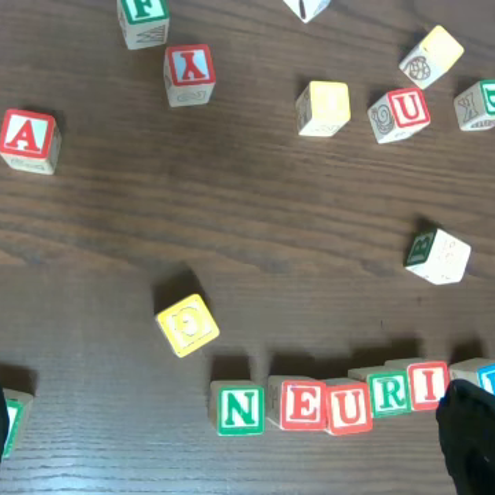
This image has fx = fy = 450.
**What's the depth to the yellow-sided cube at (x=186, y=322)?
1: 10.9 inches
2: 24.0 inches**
1

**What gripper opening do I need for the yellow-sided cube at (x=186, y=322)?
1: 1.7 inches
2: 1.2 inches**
2

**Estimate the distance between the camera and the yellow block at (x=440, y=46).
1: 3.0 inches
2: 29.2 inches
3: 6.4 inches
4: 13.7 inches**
4

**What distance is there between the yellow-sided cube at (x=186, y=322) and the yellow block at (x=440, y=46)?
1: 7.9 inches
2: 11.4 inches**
2

